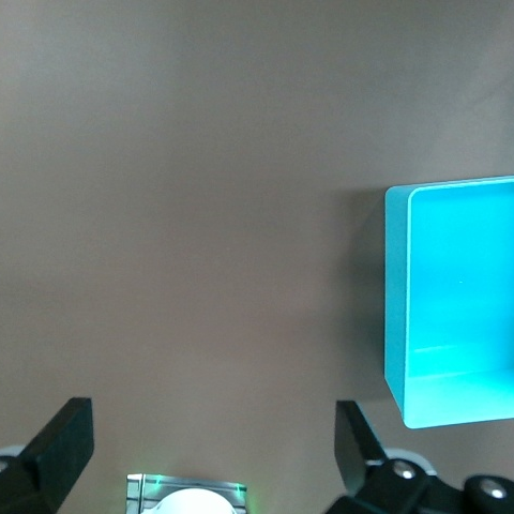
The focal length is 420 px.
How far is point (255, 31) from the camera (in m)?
0.52
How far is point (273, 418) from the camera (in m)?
0.65
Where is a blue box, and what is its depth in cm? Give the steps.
Position in the image: (486, 252)
Endpoints: (485, 179), (485, 420)
Size in pixels = 420 - 179 = 241 px
Actual size ≈ 31.8 cm
Distance from the camera = focal length * actual size / size in pixels = 420 * 31.8 / 241 = 55.4 cm
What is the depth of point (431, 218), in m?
0.56
